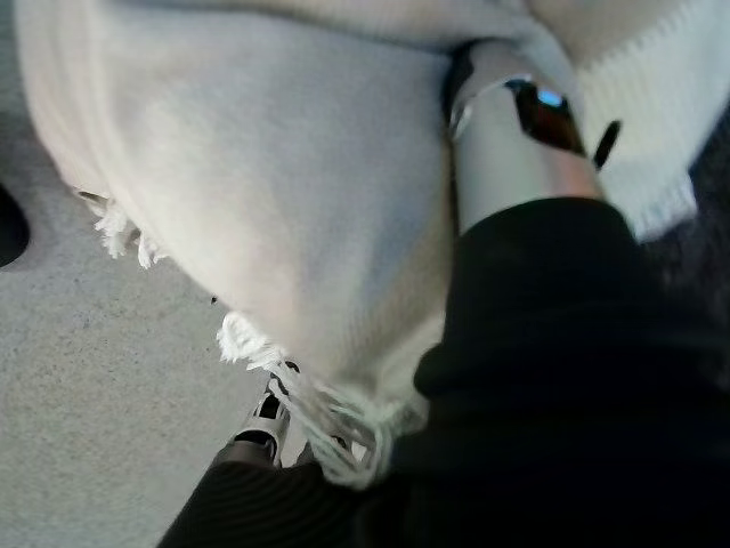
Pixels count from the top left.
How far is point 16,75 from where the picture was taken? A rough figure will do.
243 mm
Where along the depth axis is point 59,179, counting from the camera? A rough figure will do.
268 mm
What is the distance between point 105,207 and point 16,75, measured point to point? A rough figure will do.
103 mm
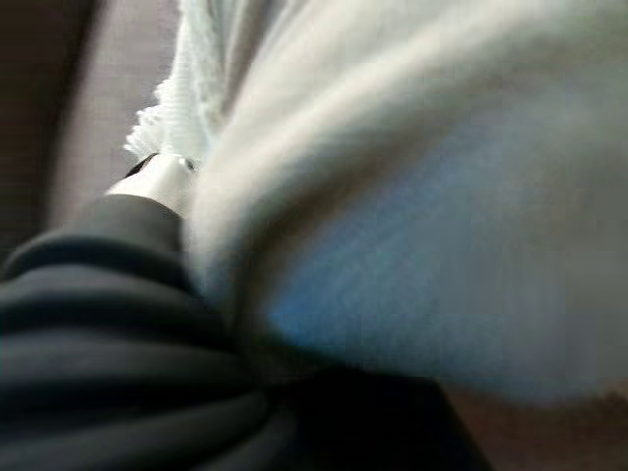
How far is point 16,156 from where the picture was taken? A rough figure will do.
459 mm
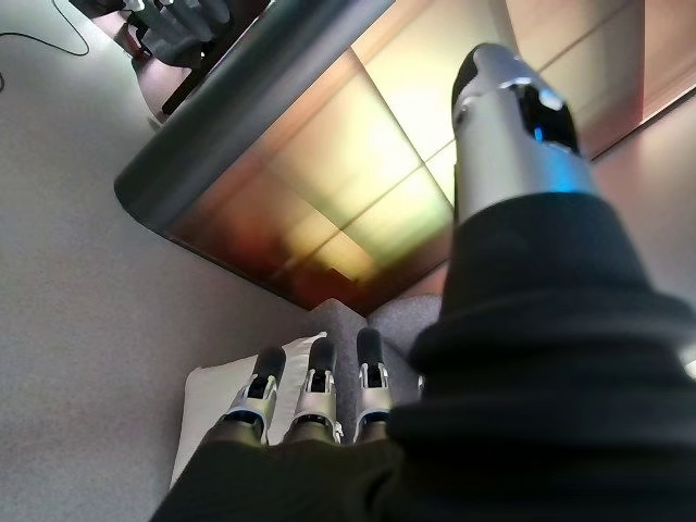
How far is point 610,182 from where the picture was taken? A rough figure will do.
1335 mm
